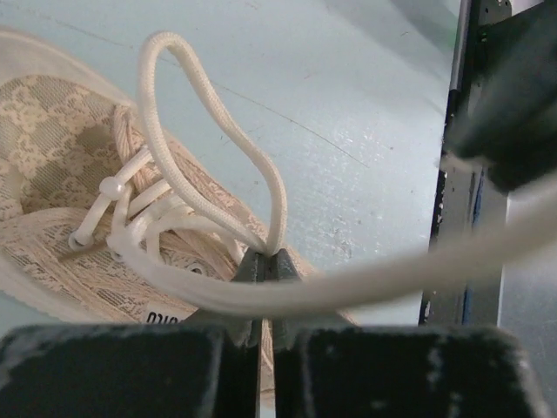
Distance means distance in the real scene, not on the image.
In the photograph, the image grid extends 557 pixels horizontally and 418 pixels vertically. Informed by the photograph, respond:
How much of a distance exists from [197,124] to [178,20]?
65mm

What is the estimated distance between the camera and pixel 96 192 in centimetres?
15.1

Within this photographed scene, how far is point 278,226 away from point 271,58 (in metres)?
0.175

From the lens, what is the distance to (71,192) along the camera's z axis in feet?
0.486

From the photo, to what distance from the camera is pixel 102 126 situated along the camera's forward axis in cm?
15.3

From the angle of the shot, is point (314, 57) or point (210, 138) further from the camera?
point (314, 57)

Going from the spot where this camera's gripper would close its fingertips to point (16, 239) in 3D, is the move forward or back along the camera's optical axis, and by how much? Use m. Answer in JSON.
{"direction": "back", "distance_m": 0.019}

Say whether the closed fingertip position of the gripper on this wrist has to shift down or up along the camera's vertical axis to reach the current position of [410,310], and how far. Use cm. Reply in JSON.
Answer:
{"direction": "down", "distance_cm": 7.1}

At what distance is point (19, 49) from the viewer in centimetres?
13.7

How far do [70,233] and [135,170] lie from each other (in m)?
0.033

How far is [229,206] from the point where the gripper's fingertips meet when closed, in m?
0.027

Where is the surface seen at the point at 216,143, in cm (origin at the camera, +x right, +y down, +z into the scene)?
(-3.9, -4.2, 23.7)

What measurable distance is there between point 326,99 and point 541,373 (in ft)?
1.402

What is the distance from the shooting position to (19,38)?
0.138 m

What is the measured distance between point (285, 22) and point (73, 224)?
0.217 metres

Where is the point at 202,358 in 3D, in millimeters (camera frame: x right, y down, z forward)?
(-7, 13, 32)

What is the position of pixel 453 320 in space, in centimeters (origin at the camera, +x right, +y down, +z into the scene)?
(16.9, 10.8, 36.0)

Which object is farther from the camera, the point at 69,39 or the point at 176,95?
the point at 176,95

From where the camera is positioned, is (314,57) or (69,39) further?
(314,57)

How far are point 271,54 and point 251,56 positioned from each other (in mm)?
18

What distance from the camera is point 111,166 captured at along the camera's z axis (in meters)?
0.154

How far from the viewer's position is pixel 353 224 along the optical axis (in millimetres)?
299

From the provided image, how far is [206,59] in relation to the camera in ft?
0.779

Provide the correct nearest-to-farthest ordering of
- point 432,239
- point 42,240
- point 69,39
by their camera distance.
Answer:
point 42,240 → point 69,39 → point 432,239

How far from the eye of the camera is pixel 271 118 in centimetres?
26.2

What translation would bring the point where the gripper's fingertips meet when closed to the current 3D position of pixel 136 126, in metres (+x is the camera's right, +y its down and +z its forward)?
(-0.055, -0.052, 0.004)

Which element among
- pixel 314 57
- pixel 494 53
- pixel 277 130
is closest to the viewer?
pixel 277 130
